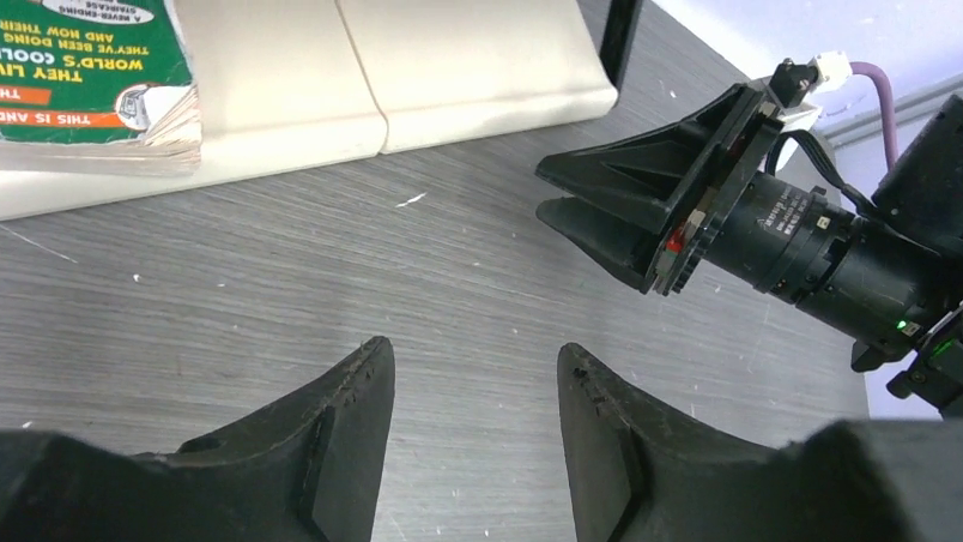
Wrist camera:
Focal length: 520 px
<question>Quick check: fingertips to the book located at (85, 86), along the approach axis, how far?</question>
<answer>10.3 centimeters</answer>
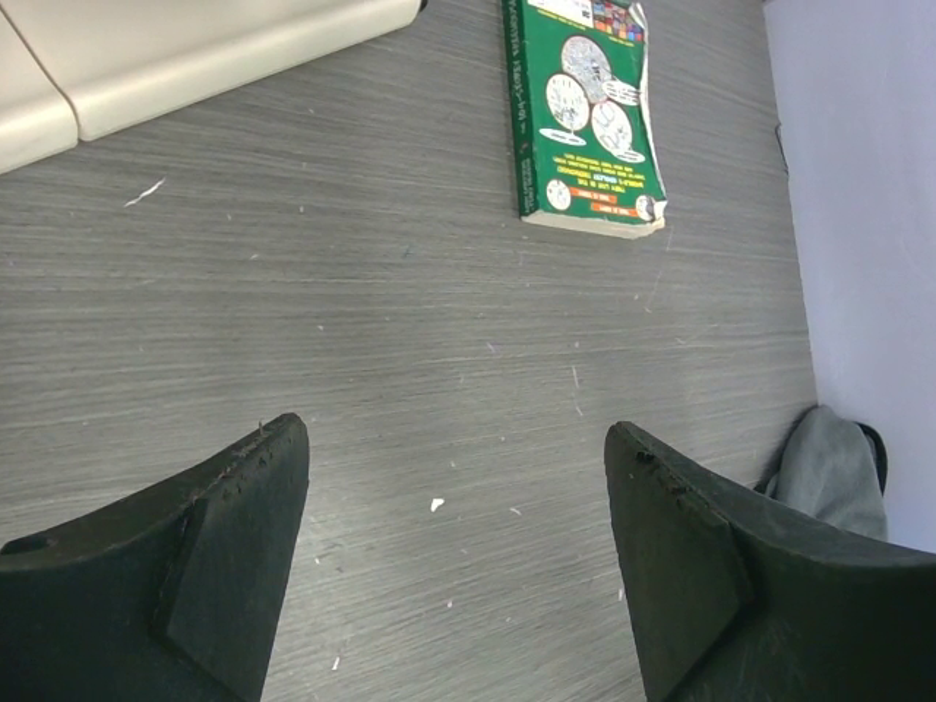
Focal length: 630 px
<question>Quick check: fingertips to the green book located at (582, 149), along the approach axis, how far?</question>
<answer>34.7 centimeters</answer>
